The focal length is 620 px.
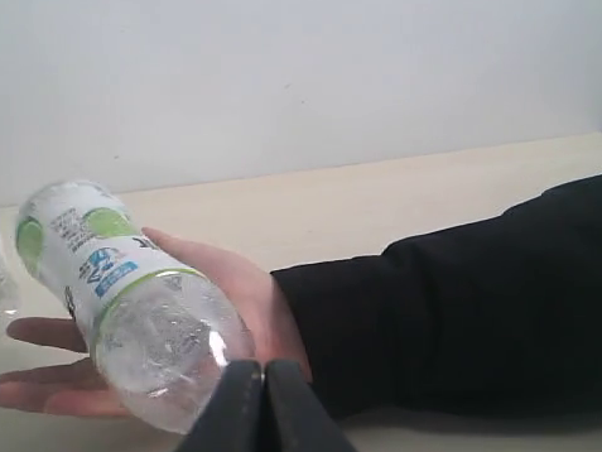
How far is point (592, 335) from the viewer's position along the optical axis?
1.015ft

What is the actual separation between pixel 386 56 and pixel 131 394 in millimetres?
498

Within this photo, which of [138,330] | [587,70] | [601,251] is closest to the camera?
[138,330]

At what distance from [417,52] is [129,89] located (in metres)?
0.29

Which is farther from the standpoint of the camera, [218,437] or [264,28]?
[264,28]

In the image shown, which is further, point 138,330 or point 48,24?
point 48,24

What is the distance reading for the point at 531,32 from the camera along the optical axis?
651mm

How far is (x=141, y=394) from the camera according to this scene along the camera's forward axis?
0.691 feet

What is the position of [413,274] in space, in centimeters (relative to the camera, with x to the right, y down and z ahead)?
(5.7, 2.5, 32.1)

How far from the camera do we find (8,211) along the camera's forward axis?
2.023 ft

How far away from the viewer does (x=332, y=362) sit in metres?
0.31

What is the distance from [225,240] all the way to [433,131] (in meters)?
0.27

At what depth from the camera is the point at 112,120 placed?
603mm

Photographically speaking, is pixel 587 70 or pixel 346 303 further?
pixel 587 70

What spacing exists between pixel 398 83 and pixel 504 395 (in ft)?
1.27

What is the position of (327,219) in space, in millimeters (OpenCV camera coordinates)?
(25, -6, 582)

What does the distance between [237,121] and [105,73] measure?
0.448 feet

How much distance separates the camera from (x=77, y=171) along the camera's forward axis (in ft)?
2.04

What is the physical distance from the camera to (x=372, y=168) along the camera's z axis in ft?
2.20

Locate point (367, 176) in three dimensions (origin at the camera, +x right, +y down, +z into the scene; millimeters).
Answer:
(70, -52, 657)

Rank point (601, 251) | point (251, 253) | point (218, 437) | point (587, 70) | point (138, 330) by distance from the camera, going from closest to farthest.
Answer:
point (218, 437), point (138, 330), point (601, 251), point (251, 253), point (587, 70)

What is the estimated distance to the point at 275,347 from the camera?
11.83 inches

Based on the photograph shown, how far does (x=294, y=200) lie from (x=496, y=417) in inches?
12.03
